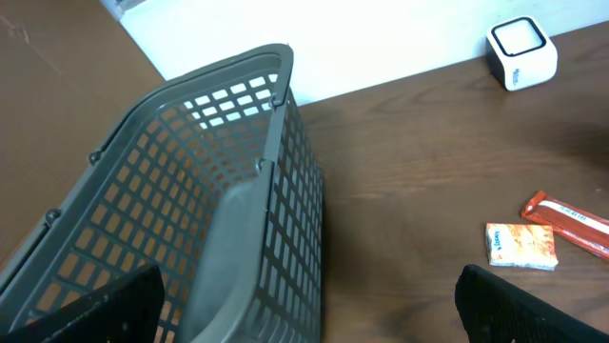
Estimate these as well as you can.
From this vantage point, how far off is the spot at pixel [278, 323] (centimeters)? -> Approx. 26.4 cm
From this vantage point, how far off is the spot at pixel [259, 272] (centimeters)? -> Approx. 21.0 cm
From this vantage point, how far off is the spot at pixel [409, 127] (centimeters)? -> Approx. 63.2 cm
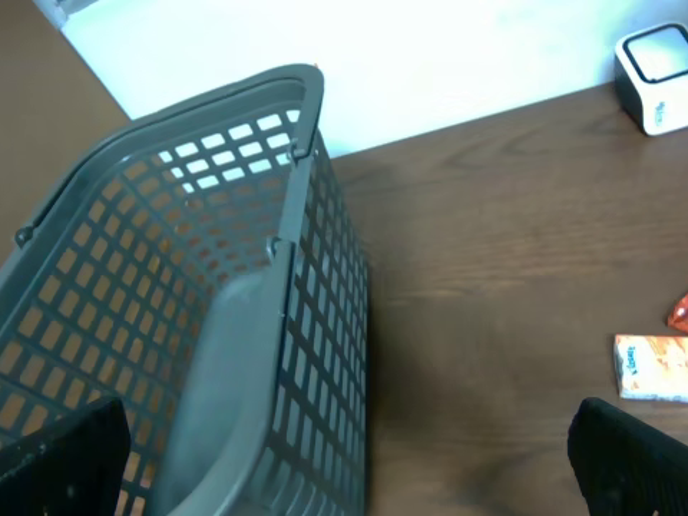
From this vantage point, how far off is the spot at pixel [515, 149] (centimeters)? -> Approx. 67.3 cm
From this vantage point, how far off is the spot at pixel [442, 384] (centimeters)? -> Approx. 48.0 cm
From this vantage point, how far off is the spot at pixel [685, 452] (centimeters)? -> Approx. 6.9 cm
